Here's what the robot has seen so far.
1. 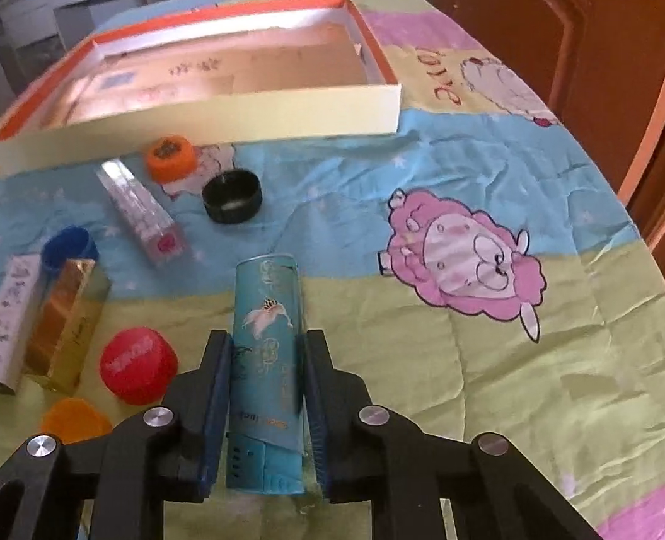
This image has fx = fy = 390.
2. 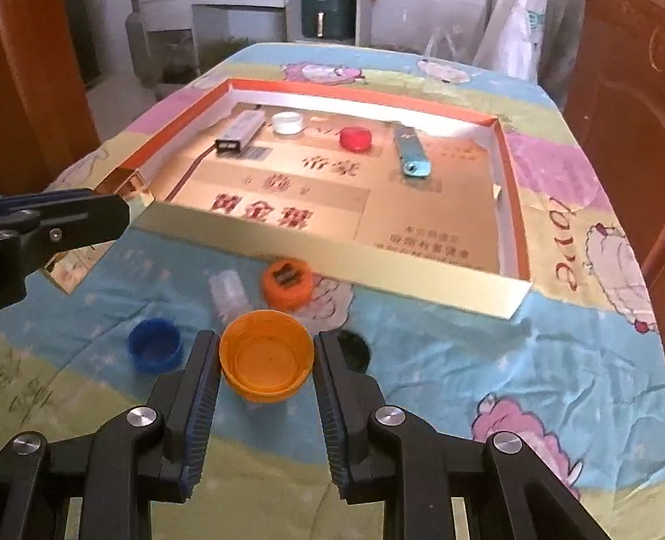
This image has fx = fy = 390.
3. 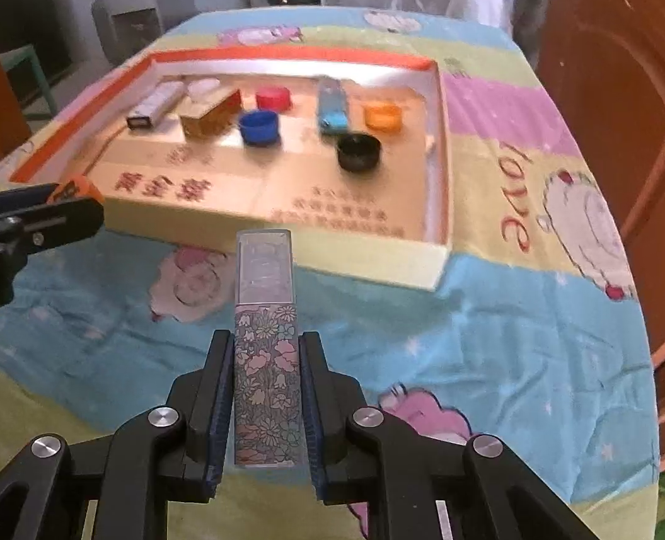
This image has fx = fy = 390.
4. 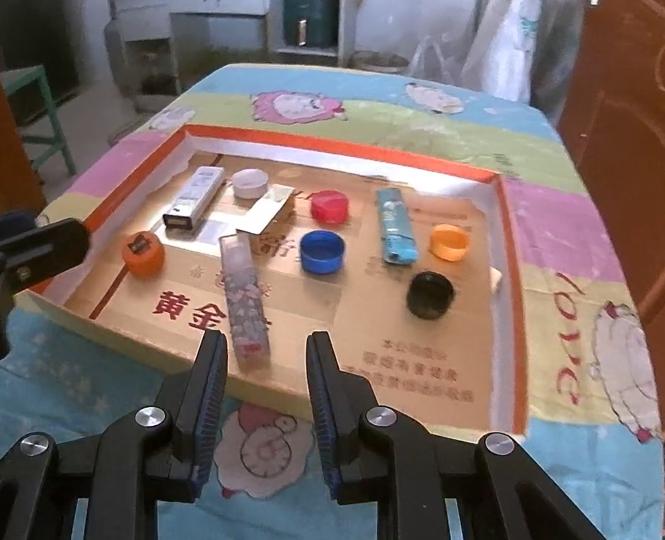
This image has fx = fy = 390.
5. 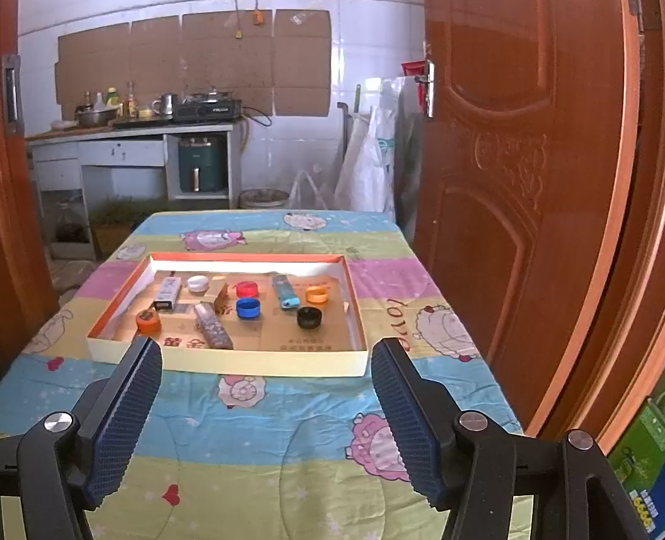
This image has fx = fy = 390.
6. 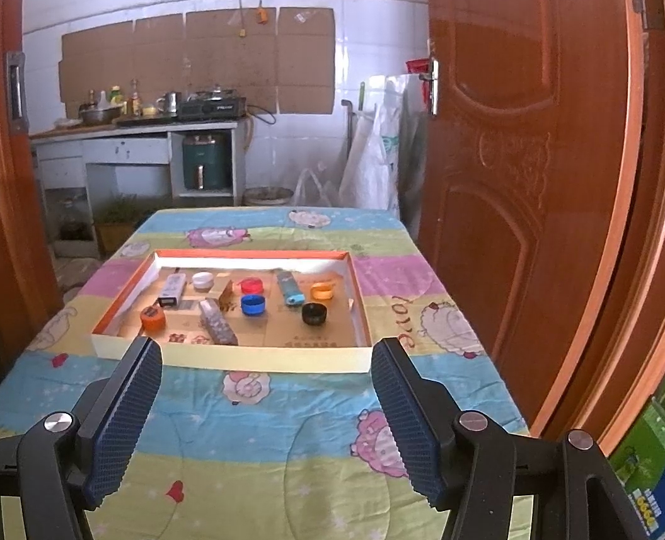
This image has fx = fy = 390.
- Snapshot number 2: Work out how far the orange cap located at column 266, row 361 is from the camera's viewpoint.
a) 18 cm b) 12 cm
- b
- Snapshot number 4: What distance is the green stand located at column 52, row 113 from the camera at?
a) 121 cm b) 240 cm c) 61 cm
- a
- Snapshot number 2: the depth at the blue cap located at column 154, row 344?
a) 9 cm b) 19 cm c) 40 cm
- b
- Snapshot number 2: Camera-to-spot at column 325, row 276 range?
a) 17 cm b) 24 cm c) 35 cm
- b
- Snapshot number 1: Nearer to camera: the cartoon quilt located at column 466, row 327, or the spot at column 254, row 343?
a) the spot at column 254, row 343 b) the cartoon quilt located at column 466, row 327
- a
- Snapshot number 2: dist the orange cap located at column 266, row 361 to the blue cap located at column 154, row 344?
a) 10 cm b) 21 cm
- a
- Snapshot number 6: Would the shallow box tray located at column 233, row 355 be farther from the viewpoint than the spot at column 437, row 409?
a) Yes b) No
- a
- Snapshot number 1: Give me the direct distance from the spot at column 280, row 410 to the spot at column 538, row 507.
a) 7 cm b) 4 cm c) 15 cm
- a
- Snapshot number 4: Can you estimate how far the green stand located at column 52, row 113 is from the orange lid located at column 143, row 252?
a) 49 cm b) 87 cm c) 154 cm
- c
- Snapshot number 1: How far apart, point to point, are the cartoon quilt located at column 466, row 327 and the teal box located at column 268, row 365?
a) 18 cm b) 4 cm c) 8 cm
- c
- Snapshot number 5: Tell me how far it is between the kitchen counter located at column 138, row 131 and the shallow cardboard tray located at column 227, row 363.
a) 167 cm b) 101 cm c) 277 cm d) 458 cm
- a
